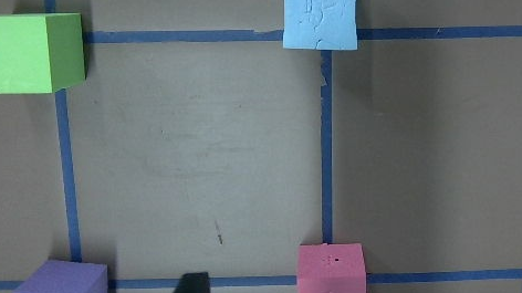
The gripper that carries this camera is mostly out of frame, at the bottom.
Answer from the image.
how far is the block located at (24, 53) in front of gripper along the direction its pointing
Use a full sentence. To be level with the block located at (24, 53), the gripper must still advance 24 centimeters.
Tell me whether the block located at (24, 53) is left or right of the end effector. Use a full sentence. To line up with the block located at (24, 53), the gripper must shift left.
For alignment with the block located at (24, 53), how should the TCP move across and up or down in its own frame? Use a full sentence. The alignment correction needed for the block located at (24, 53) in the gripper's frame is 24 centimeters to the left and 6 centimeters up.
